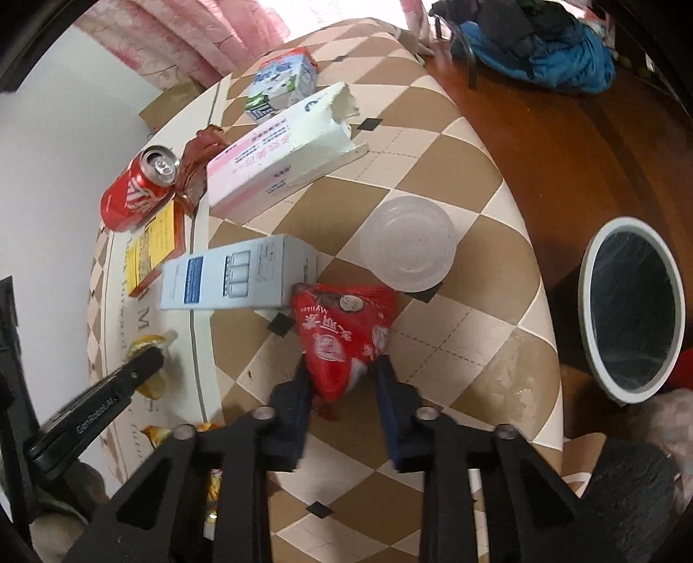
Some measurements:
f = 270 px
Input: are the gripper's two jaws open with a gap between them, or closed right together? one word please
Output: open
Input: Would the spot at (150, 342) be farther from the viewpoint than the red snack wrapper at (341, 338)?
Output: yes
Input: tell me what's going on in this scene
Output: a black gripper is reaching over a table covered with a brown and cream diamond-patterned cloth, with a small red packet at its fingertips. various boxes, wrappers and other packaging are scattered around the table. there's a pink curtain at the back, and a white-rimmed bin stands on the wooden floor to the right.
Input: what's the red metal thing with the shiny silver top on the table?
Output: it's a drink can.
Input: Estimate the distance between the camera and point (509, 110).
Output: around 528 mm
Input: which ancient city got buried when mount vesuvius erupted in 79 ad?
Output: pompeii was buried by the eruption, along with nearby towns like herculaneum.
